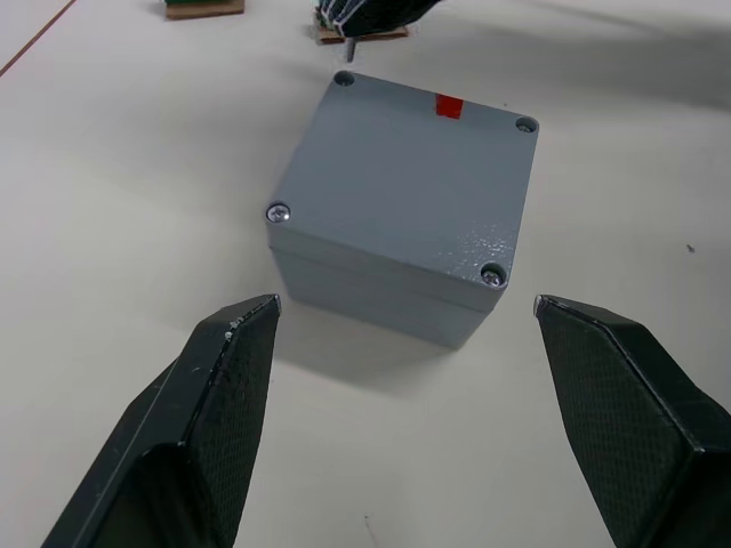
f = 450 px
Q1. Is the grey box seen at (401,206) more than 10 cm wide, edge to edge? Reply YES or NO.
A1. NO

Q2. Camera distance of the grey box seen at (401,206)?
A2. 14.2 cm

